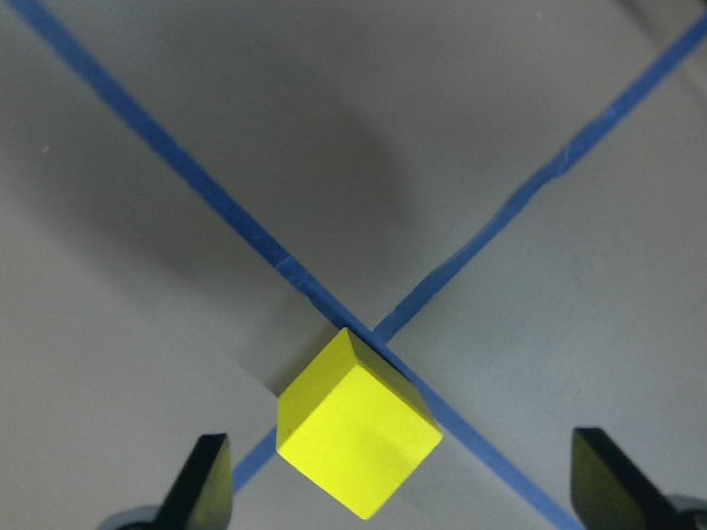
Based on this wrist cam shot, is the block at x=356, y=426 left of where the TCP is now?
Yep.
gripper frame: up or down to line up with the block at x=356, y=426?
Down.
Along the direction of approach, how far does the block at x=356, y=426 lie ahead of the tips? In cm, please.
6.0 centimetres.
